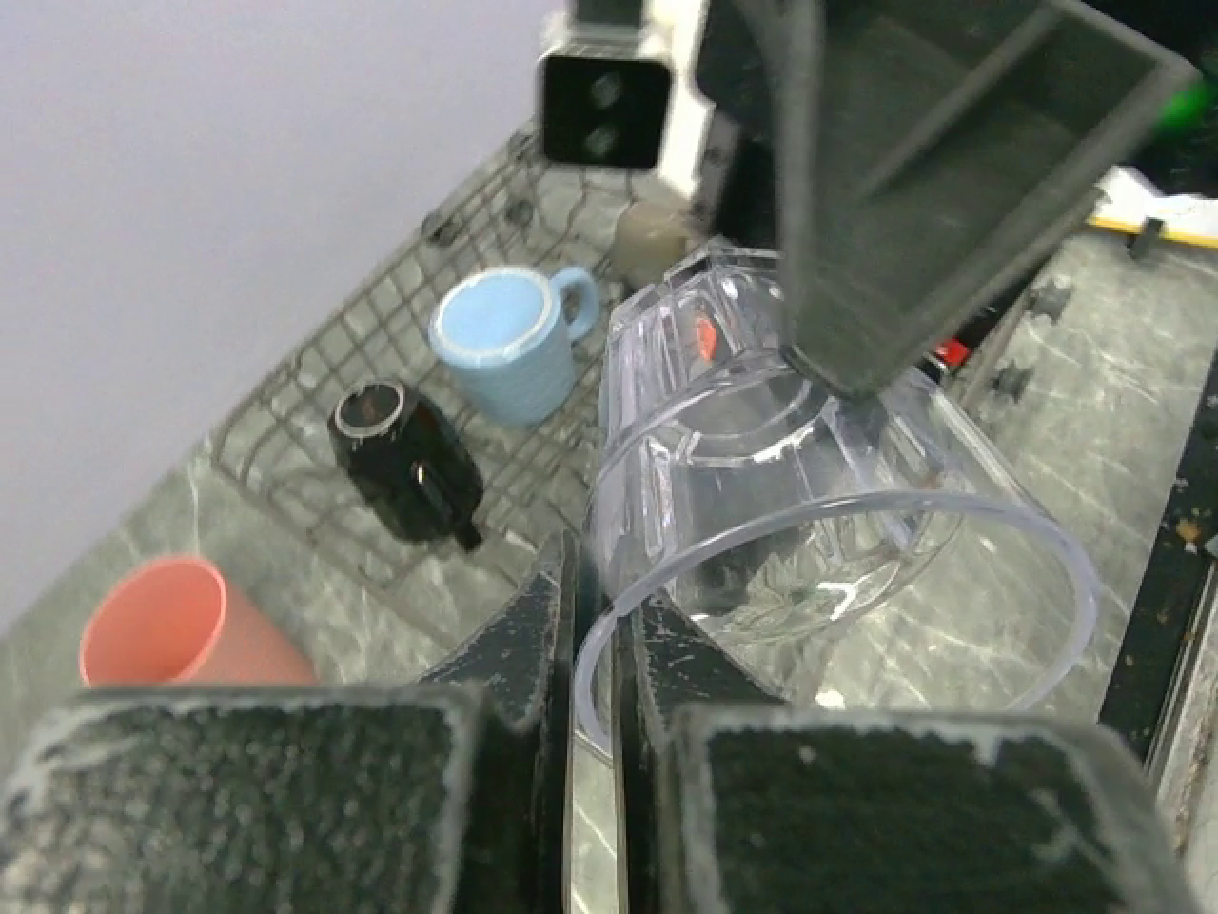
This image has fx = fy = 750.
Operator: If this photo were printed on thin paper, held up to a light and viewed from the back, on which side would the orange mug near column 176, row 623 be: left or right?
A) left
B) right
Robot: B
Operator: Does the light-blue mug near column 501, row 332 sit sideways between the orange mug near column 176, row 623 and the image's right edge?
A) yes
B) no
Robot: A
